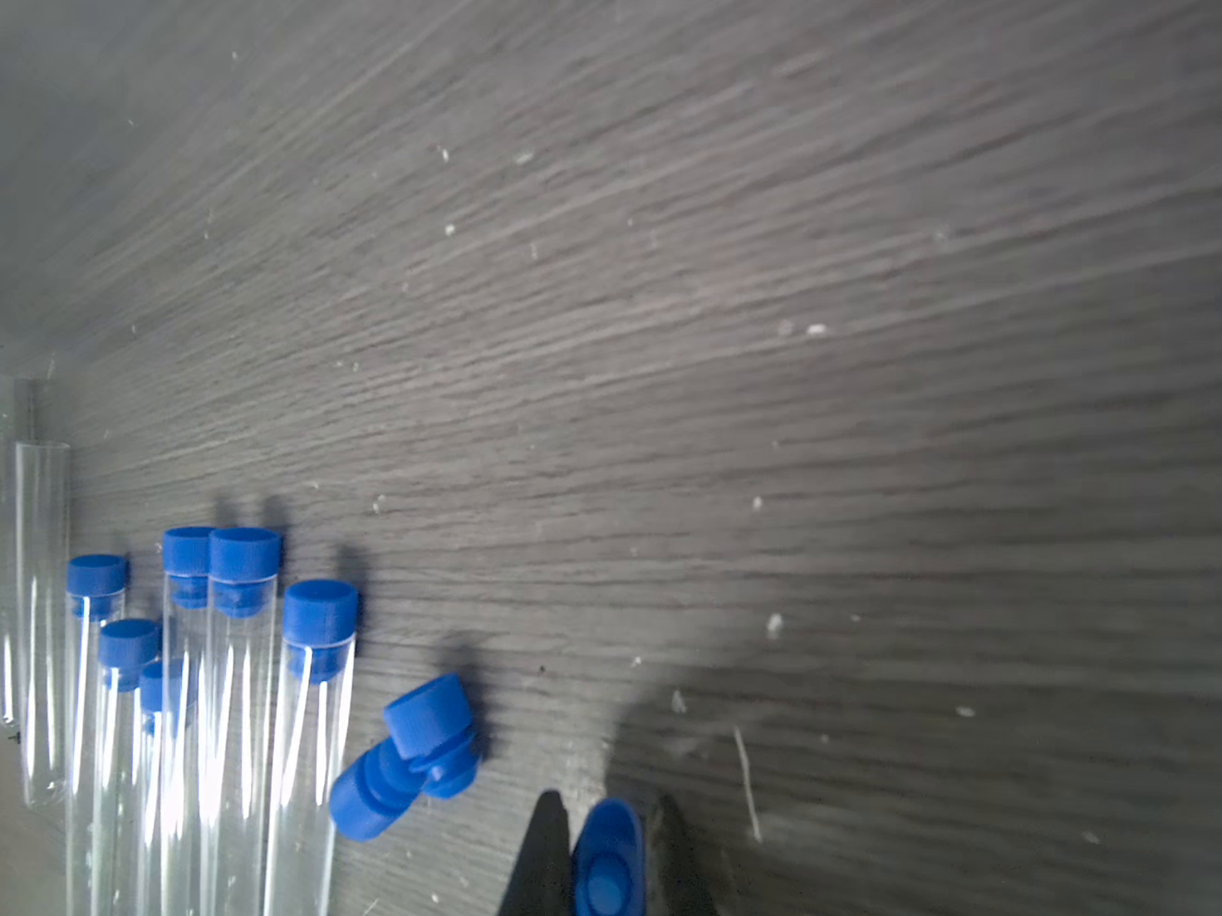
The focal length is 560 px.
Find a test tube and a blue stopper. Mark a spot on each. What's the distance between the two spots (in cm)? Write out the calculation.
Test tube: at (321, 604), depth ≈ 12.5 cm
Blue stopper: at (376, 786), depth ≈ 11.8 cm
Gap across the image ≈ 3.8 cm
Depth gap = 12.5 - 11.8 = 0.7 cm
Straight-line distance = √(gap across the image² + depth gap²) = √(3.8² + 0.7²) = 3.9 cm
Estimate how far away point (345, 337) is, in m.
0.133
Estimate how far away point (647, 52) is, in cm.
9.0
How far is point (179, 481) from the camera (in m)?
0.183
